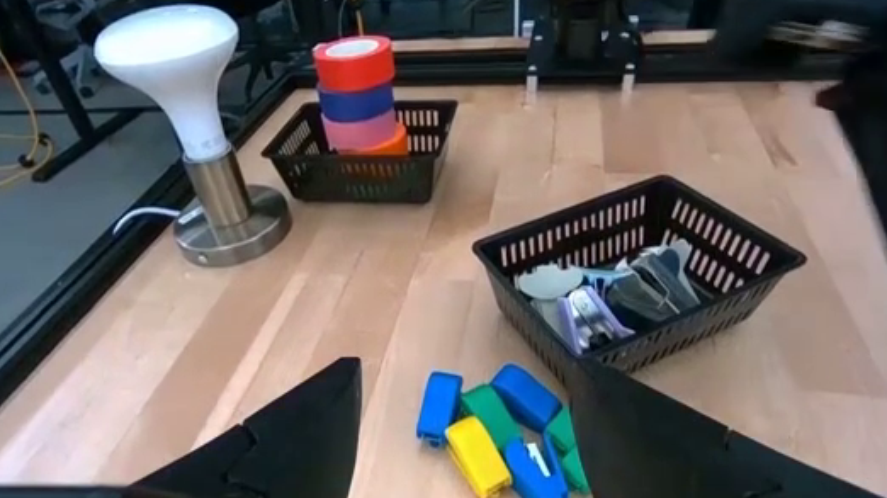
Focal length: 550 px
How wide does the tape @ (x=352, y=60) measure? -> ~59 mm
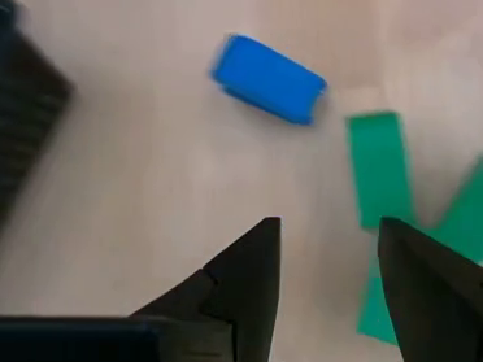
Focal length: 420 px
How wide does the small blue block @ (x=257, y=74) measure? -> ~20 mm
